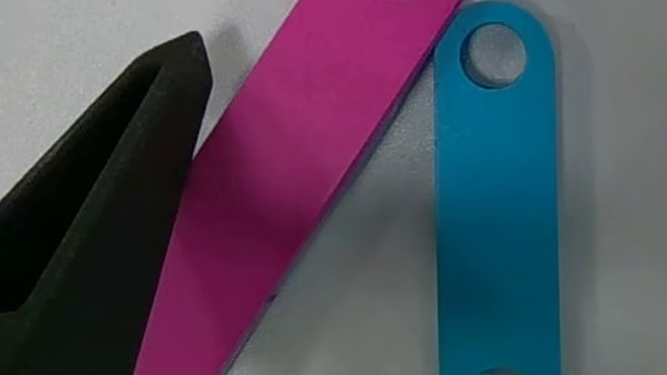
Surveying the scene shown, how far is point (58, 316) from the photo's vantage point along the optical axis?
0.087m

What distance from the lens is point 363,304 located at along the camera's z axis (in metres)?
0.135

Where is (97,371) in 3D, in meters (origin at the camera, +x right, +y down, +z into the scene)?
(-0.024, 0.019, 0.096)

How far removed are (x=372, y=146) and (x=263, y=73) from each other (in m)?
0.020

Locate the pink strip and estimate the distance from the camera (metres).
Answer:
(292, 132), 0.125 metres

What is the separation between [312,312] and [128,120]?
43 mm

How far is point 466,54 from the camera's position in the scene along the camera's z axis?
0.130m

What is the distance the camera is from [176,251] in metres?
0.129

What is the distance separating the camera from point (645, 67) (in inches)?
4.98

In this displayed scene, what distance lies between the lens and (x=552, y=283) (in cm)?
12.3

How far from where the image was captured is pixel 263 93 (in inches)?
4.94

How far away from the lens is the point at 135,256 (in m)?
0.105

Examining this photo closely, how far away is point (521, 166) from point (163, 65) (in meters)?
0.052

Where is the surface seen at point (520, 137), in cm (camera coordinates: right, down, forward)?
(2.8, -0.7, 12.3)
